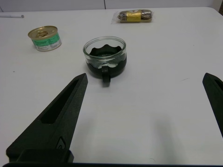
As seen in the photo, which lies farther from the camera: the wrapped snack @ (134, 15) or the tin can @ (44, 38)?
the wrapped snack
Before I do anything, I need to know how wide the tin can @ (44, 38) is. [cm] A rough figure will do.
6 centimetres
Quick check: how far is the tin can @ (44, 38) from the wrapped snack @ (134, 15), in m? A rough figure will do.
0.29 metres
